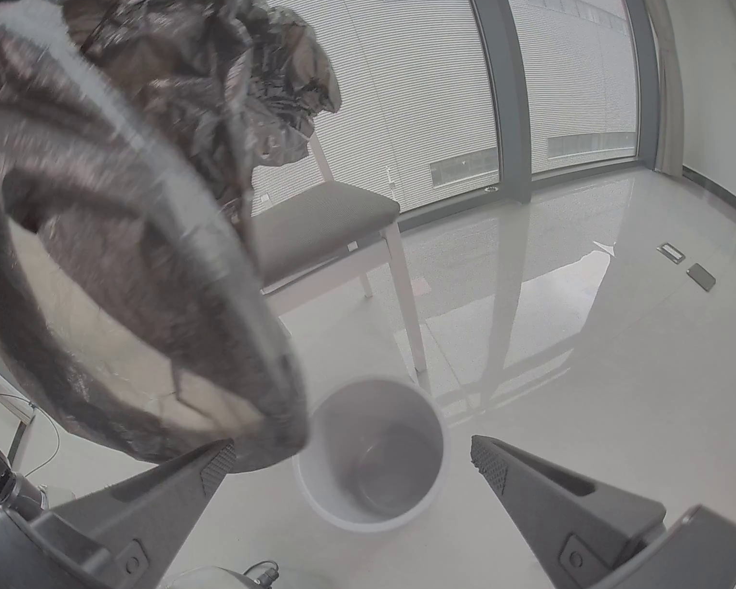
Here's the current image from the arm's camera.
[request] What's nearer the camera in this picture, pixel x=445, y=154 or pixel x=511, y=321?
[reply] pixel x=511, y=321
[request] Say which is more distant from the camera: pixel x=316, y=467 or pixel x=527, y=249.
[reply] pixel x=527, y=249
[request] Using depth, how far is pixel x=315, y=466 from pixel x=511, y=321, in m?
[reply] 0.628
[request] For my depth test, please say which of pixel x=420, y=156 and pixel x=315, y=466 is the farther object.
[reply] pixel x=420, y=156
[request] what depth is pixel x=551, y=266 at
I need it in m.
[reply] 0.777
